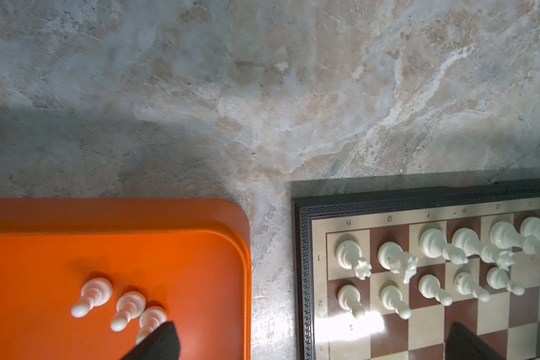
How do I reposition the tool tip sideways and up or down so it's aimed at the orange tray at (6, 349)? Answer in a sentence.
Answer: The lateral and vertical move bringing the gripper in line with the orange tray at (6, 349) is 18.2 centimetres to the left and 7.4 centimetres down.
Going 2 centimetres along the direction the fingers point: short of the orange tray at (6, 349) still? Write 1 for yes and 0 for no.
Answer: 1
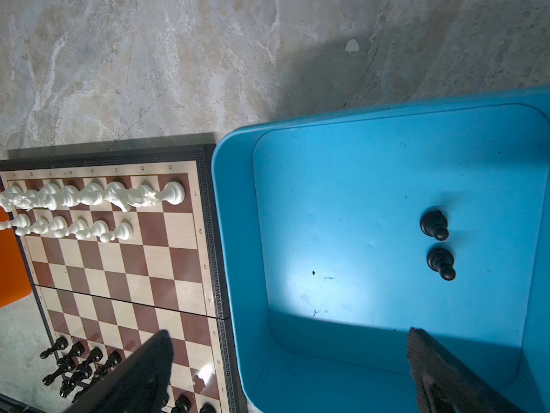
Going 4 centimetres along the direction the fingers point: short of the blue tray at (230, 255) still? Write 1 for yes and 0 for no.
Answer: 1
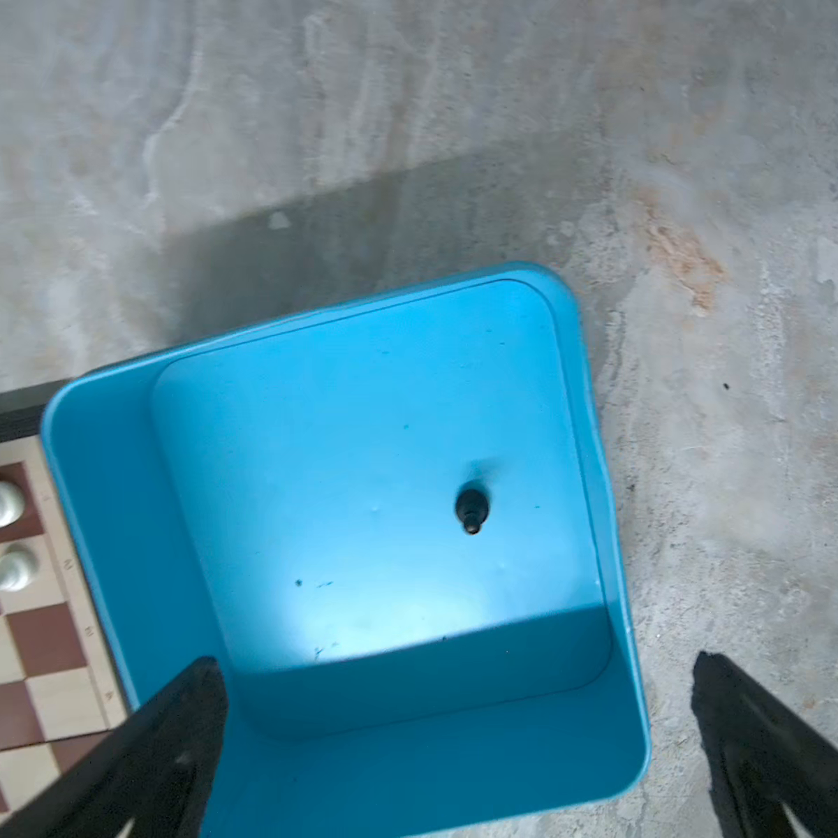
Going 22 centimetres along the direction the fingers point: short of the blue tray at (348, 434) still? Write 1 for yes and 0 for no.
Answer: 0
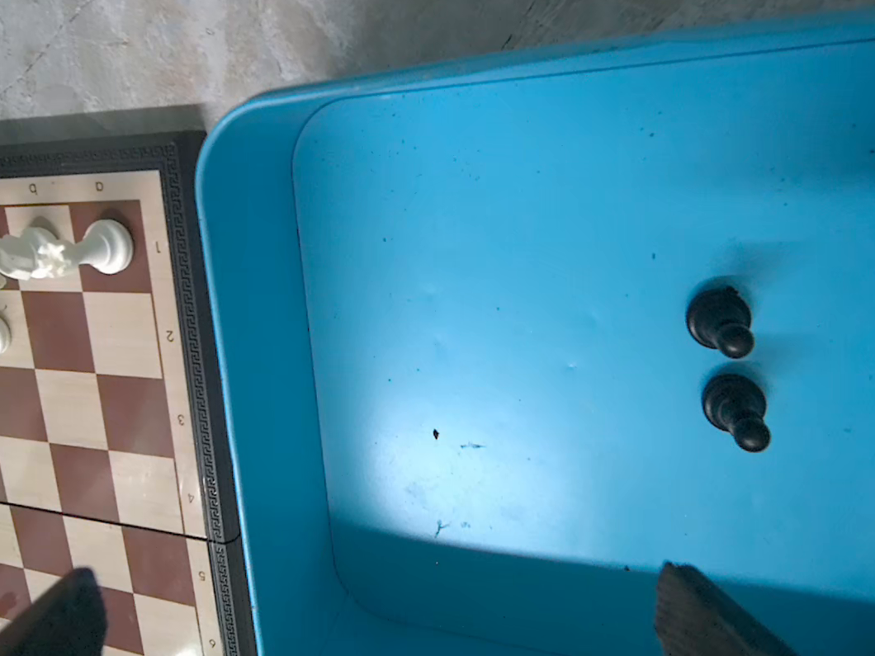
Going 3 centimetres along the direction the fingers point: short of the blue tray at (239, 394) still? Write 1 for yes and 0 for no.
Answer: 1
